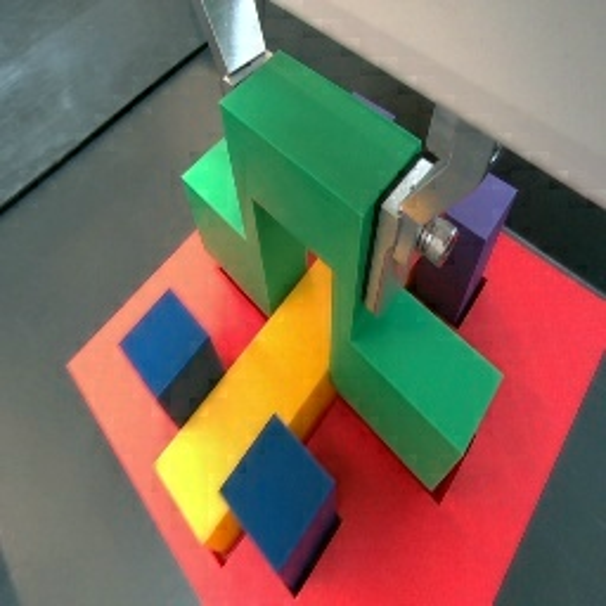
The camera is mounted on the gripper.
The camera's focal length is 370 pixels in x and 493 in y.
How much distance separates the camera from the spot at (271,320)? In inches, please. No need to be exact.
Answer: 7 in.
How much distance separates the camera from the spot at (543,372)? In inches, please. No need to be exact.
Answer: 8 in.
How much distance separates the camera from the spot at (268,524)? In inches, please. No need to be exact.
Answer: 5 in.
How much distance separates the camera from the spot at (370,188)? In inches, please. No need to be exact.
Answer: 4 in.
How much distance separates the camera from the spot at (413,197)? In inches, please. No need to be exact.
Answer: 4 in.
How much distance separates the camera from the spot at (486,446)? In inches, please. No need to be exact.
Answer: 7 in.
